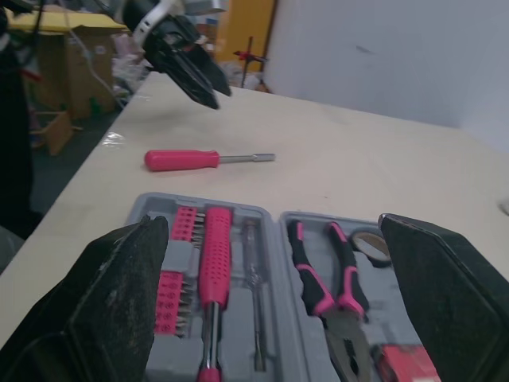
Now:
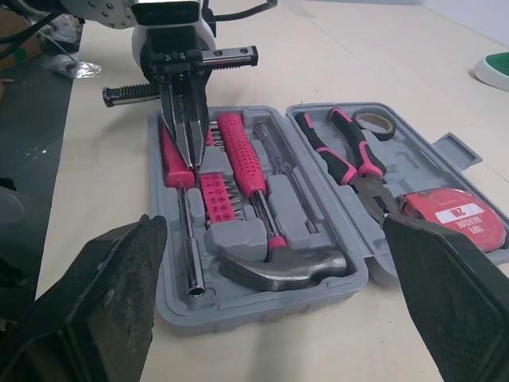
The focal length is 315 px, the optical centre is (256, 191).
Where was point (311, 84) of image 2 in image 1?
[321, 190]
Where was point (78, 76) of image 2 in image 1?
[104, 143]
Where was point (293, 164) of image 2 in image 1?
[265, 278]
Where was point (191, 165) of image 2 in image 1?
hidden
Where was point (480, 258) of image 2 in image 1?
on the gripper
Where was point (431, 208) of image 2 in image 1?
[410, 371]
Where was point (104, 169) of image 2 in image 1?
[76, 242]
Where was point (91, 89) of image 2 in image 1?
[106, 159]
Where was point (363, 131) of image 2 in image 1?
[356, 254]
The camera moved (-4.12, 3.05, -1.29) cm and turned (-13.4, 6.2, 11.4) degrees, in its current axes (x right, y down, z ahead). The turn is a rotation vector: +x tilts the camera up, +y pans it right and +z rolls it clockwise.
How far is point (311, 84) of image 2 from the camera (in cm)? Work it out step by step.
Same point in image 1: (321, 190)
Lens distortion: small
Without the rotation = (321, 190) rotated by (13.4, -6.2, -11.4) degrees = (279, 106)
Shift in x = 279 - 311 = -32 px
Pixels from centre = 279 - 256 = 23 px
Depth = (focal length * move right - pixels from centre * move ahead) / shift = (315 * (-4.12) - 23 * (-1.29)) / (-32) = (-1297.8 - (-29.67)) / (-32) = -1268.13 / (-32) = 39.6 cm
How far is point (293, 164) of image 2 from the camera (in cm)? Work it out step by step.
Same point in image 1: (265, 278)
Lens distortion: small
Without the rotation = (265, 278) rotated by (13.4, -6.2, -11.4) degrees = (240, 203)
Shift in x = 240 - 293 = -53 px
Pixels from centre = 240 - 256 = -16 px
Depth = (focal length * move right - pixels from centre * move ahead) / shift = (315 * (-4.12) - (-16) * (-1.29)) / (-53) = (-1297.8 - 20.64) / (-53) = -1318.44 / (-53) = 24.9 cm
